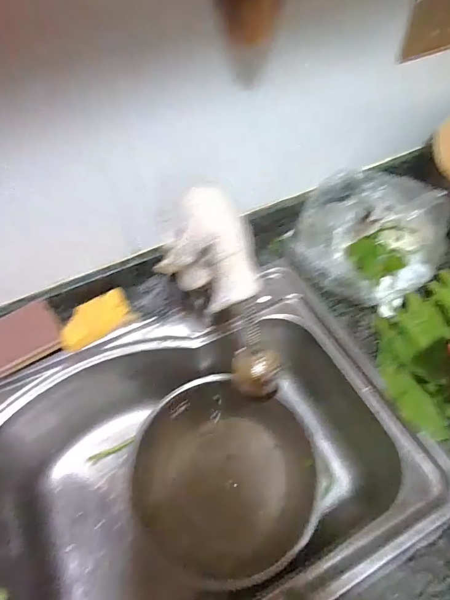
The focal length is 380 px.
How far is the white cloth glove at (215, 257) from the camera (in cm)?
34.3
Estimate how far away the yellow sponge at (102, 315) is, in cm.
58.9
